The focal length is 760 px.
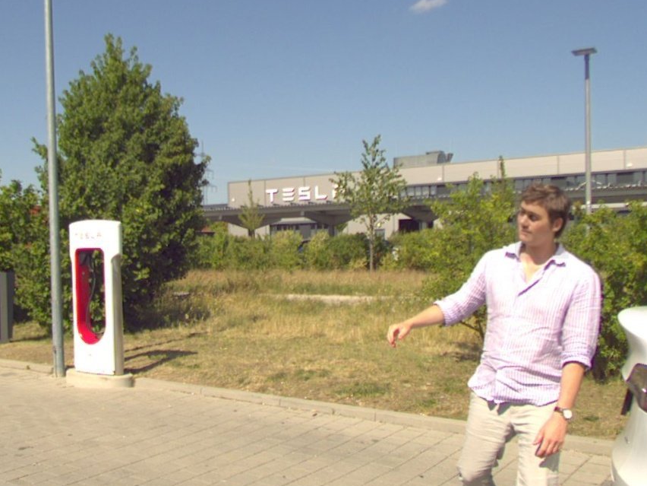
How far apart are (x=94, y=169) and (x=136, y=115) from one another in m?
1.49

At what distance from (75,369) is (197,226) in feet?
24.7

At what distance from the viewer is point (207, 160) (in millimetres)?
17000

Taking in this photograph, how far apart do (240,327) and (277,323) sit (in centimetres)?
60

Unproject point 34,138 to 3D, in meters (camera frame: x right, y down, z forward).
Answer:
(-6.55, -2.32, 16.42)

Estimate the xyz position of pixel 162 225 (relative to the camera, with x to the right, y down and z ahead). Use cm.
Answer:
(-279, -29, 1287)

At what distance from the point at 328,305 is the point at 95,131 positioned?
5.95m

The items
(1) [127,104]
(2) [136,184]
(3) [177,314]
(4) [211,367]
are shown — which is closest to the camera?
(4) [211,367]

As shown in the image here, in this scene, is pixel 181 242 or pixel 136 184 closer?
pixel 136 184

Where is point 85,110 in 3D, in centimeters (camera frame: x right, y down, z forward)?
(-485, -263, 1490)

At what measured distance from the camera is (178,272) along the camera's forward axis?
15.9 metres

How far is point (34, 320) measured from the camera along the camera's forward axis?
14441 millimetres

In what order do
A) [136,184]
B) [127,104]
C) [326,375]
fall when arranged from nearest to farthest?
[326,375] < [136,184] < [127,104]

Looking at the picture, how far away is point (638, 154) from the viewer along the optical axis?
66.1m

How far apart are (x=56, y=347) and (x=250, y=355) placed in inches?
123

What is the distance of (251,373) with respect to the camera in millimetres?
8062

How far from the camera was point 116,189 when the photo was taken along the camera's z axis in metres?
12.5

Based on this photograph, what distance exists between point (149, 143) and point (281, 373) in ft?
28.4

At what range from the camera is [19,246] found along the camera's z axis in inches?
491

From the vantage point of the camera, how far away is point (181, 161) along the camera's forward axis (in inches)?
615

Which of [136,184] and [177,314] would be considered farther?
[177,314]

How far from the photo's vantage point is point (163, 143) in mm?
15648

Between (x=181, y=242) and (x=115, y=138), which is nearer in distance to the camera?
(x=115, y=138)
